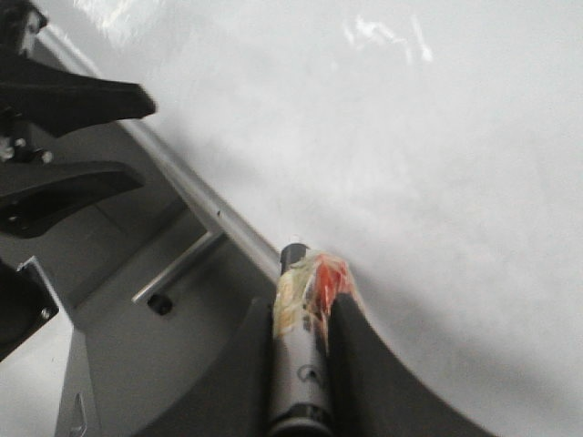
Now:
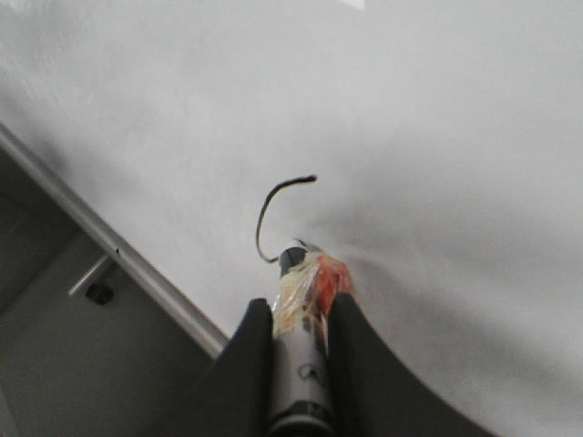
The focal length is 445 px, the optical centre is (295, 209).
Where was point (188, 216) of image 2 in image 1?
[293, 172]
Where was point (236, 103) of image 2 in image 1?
[357, 58]
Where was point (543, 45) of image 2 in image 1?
out of view
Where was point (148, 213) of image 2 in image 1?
[253, 173]
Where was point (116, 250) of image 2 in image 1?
[217, 213]
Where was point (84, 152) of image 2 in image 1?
[200, 122]
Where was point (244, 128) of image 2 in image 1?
[362, 81]
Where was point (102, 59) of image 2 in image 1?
[232, 33]
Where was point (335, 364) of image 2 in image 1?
on the gripper
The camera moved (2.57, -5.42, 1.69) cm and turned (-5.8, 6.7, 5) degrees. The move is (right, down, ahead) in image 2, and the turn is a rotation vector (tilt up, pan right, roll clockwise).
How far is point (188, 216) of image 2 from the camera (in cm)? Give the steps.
In image 1: (293, 172)
Lens distortion: small
Without the rotation = (293, 172) rotated by (5.8, -6.7, -5) degrees = (235, 128)
Parallax in y = 128 - 216 = -88 px
Pixels from centre = 128 - 209 = -81 px
Depth = (focal length * move down - pixels from centre * move ahead) / parallax = (445 * (-5.42) - (-81) * 1.69) / (-88) = (-2411.9 - (-136.89)) / (-88) = -2275.01 / (-88) = 25.9 cm
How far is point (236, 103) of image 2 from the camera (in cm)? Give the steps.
In image 1: (357, 58)
Lens distortion: small
Without the rotation = (357, 58) rotated by (5.8, -6.7, -5) degrees = (290, 4)
Parallax in y = 4 - 103 = -99 px
Pixels from centre = 4 - 209 = -205 px
Depth = (focal length * move down - pixels from centre * move ahead) / parallax = (445 * (-5.42) - (-205) * 1.69) / (-99) = (-2411.9 - (-346.45)) / (-99) = -2065.45 / (-99) = 20.9 cm
